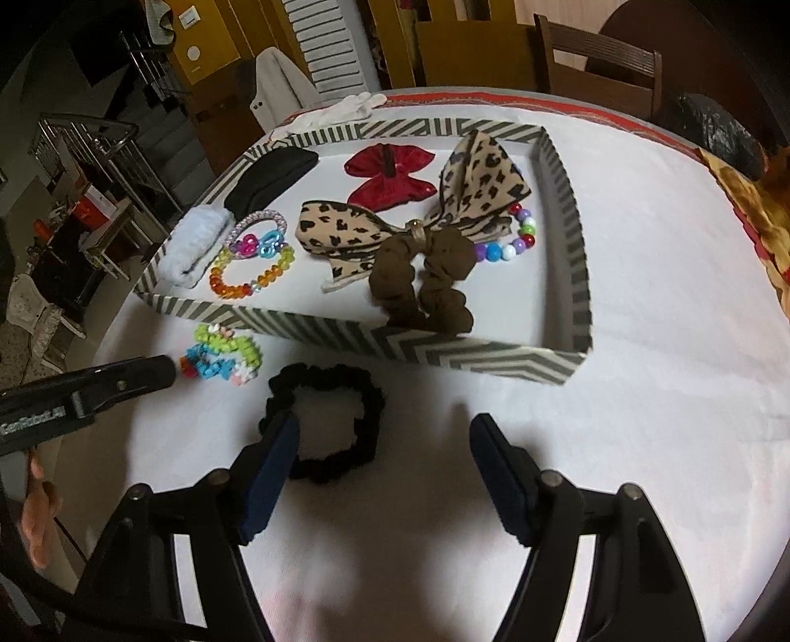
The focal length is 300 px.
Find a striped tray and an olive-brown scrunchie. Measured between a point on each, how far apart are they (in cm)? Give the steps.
Striped tray: at (473, 353), depth ≈ 12.3 cm
Olive-brown scrunchie: at (451, 259), depth ≈ 14.9 cm
Gap in the image plane ≈ 4.7 cm
Depth gap = 14.9 - 12.3 = 2.6 cm
Total distance = sqrt(gap in the image plane^2 + depth gap^2) = sqrt(4.7^2 + 2.6^2) = 5.4 cm
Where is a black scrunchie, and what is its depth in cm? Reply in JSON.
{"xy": [327, 469], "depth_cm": 12.8}
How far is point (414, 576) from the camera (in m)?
0.103
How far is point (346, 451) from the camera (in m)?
0.129
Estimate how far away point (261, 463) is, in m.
0.081
